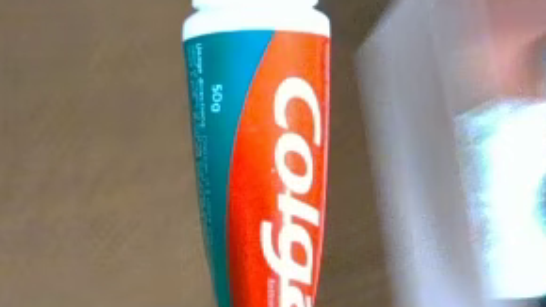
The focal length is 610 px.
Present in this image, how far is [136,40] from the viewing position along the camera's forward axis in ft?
0.939

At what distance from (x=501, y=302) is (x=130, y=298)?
0.480 ft

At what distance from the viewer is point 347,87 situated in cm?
29.6

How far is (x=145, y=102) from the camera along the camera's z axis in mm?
280

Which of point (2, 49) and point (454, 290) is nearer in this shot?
point (454, 290)

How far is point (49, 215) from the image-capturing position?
0.261m

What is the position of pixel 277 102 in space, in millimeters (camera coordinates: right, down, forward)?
(1, -6, 76)

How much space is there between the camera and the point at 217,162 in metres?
0.078

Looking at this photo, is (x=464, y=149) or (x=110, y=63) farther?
(x=110, y=63)

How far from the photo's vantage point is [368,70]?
0.981ft

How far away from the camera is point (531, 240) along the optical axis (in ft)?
0.837

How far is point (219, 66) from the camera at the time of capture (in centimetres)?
7.7

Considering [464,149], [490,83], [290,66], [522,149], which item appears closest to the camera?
[290,66]

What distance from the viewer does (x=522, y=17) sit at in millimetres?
285

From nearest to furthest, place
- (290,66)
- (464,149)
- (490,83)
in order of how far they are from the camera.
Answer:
(290,66)
(464,149)
(490,83)

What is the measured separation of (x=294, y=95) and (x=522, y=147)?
214 millimetres

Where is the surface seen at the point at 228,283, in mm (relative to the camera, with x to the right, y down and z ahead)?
(-6, 16, 78)

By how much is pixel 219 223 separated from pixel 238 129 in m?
0.012

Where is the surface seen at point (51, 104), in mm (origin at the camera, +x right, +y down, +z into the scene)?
(-99, -22, 273)

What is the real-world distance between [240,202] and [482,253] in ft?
0.539

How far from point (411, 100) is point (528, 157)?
55 millimetres

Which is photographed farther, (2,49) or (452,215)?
(2,49)
